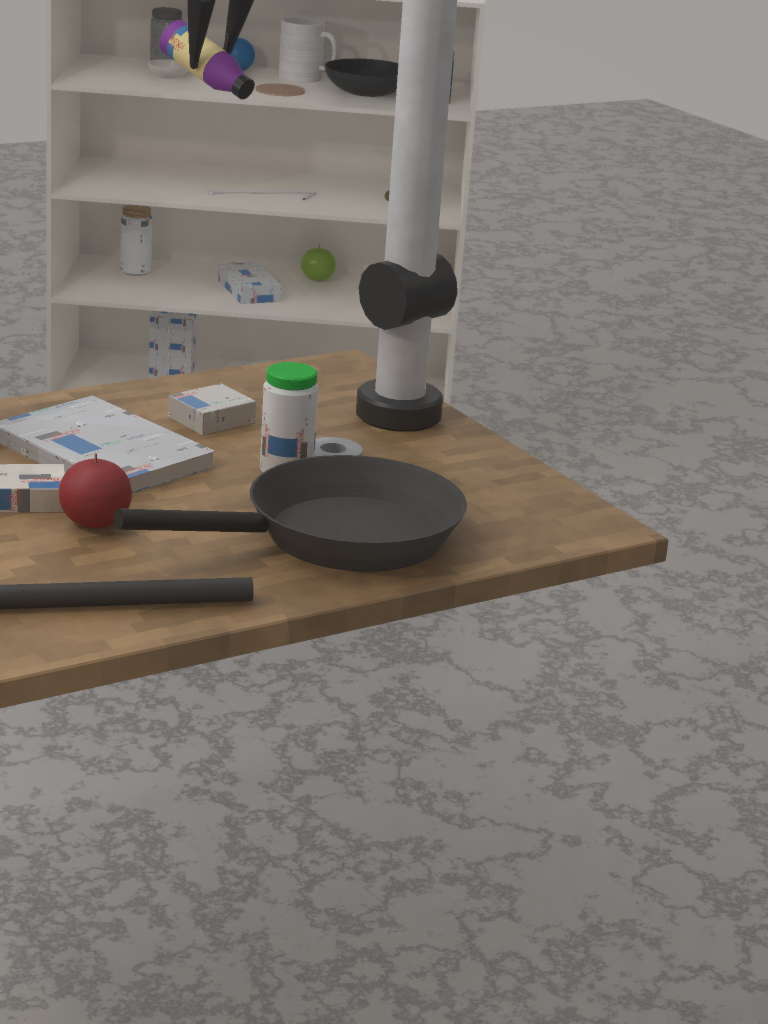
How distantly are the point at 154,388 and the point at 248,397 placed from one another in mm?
158

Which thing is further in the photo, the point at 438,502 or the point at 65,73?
the point at 65,73

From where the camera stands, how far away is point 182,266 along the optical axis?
13.820 feet

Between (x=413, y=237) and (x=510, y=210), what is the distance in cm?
414.9

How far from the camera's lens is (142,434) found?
2364 mm

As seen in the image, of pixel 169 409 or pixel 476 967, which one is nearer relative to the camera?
pixel 169 409

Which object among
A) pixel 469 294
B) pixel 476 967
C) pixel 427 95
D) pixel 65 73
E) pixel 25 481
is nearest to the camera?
pixel 25 481

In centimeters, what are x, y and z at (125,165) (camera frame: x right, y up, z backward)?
(-53.7, 72.0, -411.0)

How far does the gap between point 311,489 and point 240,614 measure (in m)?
0.30

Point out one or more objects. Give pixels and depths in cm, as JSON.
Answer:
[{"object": "pan", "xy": [334, 512], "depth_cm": 223.5}, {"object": "box", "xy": [211, 409], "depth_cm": 243.0}]

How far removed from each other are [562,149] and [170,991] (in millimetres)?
5149

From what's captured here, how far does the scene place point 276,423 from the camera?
228.3cm

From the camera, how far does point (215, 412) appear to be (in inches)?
95.66

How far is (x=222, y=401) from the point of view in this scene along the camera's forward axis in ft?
8.06

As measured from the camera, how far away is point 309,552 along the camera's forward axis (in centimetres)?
210.3

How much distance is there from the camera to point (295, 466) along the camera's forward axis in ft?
7.41

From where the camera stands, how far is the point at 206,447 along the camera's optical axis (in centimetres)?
234.1

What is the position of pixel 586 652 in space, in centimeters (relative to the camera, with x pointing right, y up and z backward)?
(37.5, -26.0, -366.1)
